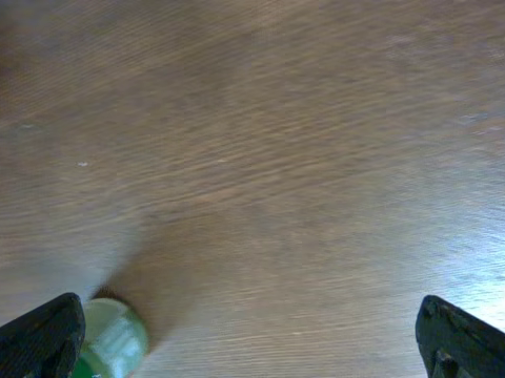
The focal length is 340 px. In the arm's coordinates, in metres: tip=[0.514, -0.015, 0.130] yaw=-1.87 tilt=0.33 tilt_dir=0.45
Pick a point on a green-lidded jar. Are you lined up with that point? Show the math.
Green-lidded jar: pixel (115, 348)
Spot straight below the gripper: (295, 203)
Offset right in the picture ≈ -0.118 m
Offset up in the picture ≈ -0.100 m
Picture right, in the arm's axes = (cos(yaw), sin(yaw)) = (cos(-1.87), sin(-1.87)) = (-0.295, -0.956)
Picture up, in the arm's axes = (-sin(yaw), cos(yaw)) = (0.956, -0.295)
Move = offset right × picture right + offset up × picture up = -0.118 × (-0.295, -0.956) + (-0.100) × (0.956, -0.295) = (-0.061, 0.142) m
Goal = tip + move = (0.514, -0.015) + (-0.061, 0.142) = (0.453, 0.127) m
Distance to move = √((-0.061)² + 0.142²) = 0.155 m
Lined up (within 0.02 m)? 0.155 ≥ 0.02, so no
